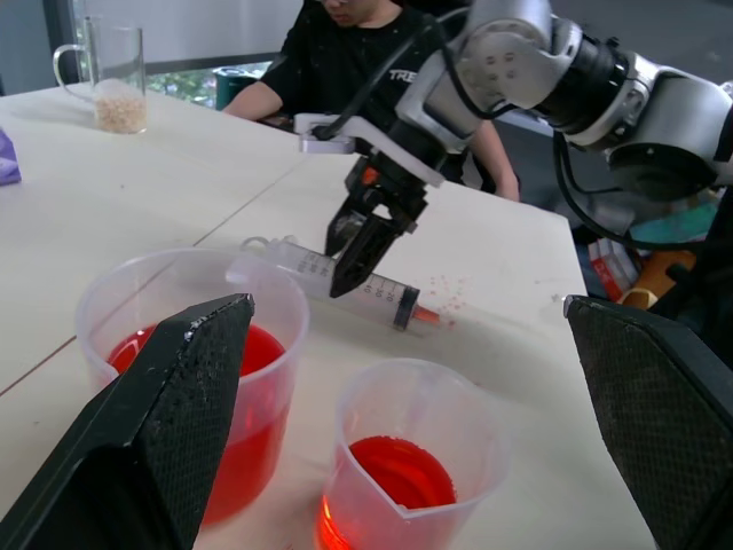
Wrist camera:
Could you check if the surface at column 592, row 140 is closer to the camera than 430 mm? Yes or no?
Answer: Yes.
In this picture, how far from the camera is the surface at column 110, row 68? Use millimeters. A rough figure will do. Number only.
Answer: 527
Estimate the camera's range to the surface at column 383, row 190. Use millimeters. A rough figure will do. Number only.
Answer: 324
